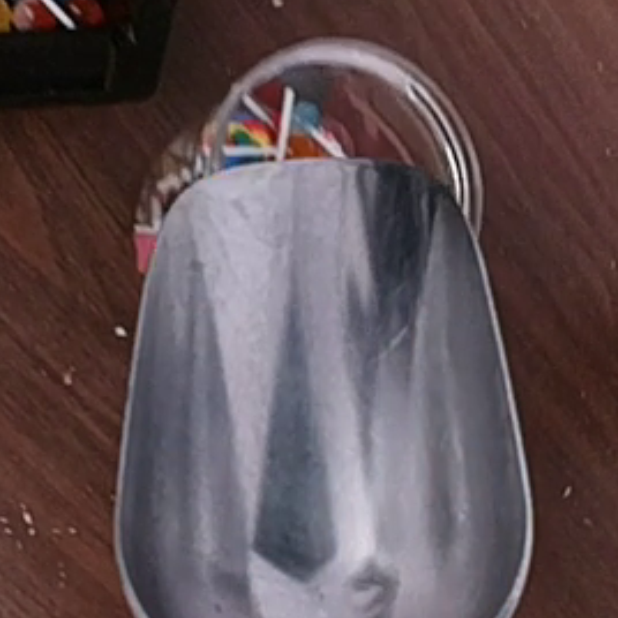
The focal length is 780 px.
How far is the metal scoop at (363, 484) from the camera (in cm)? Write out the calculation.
Physical size: about 5.8 cm
Endpoints: (121, 484), (526, 484)
Apparent size = 526 - 121 = 405 px
Distance from the camera = focal length * physical size / apparent size = 780 * 5.8 / 405 = 11.2 cm
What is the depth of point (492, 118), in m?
0.356
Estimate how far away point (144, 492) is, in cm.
10.6
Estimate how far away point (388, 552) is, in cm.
10.4
